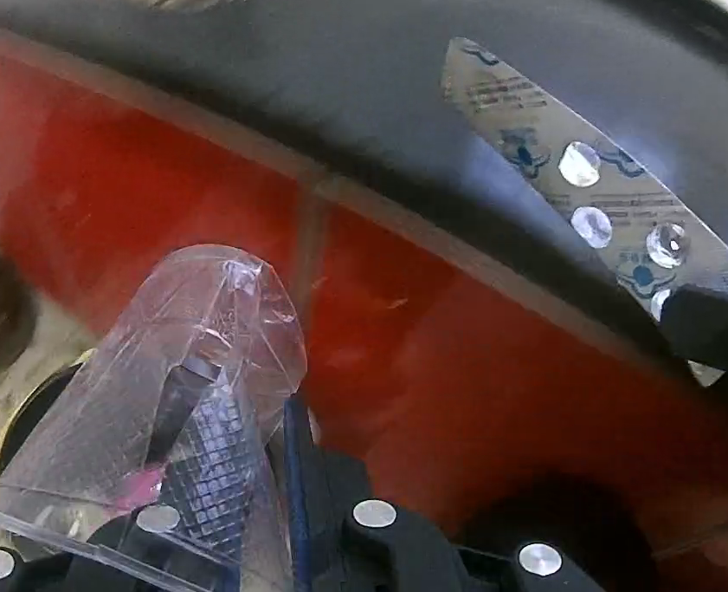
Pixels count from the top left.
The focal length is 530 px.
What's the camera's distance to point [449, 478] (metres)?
It's 0.47 m away.

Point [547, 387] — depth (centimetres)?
Around 31 cm.

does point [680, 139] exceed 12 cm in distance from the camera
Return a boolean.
True

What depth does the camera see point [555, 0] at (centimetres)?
That's 39 cm.

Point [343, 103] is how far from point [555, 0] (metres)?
Around 0.29 m, point to point.

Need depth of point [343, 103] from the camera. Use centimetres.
About 23 cm.

